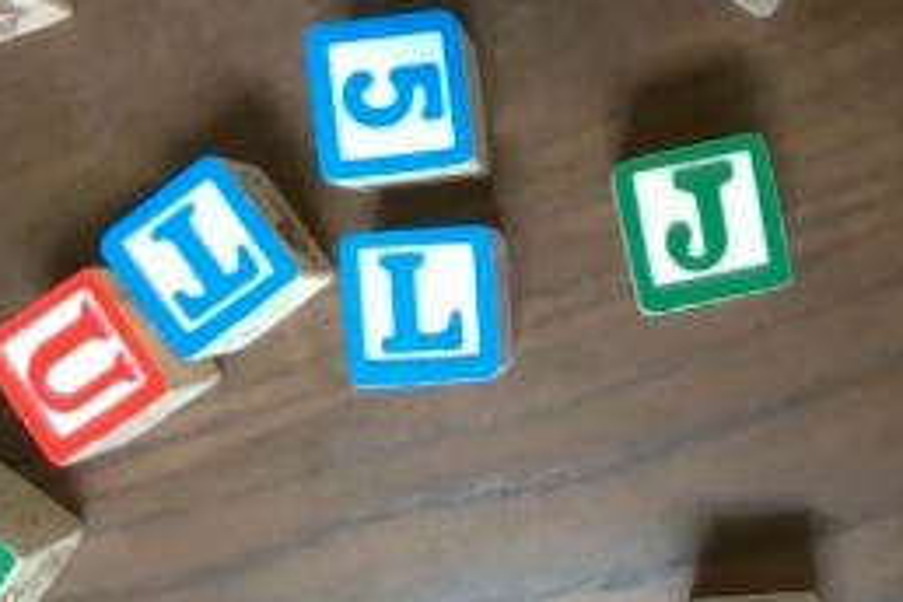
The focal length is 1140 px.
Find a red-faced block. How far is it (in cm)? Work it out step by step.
Pixel: (85, 369)
Edge pixels: (52, 295), (143, 428)
Apparent size = sqrt((143 - 52)**2 + (428 - 295)**2) = 161 px
True size ~ 3.2 cm
Distance from the camera = focal length * true size / apparent size = 1140 * 3.2 / 161 = 22.7 cm
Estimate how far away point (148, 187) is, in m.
0.252
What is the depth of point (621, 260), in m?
0.249
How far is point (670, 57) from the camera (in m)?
0.244
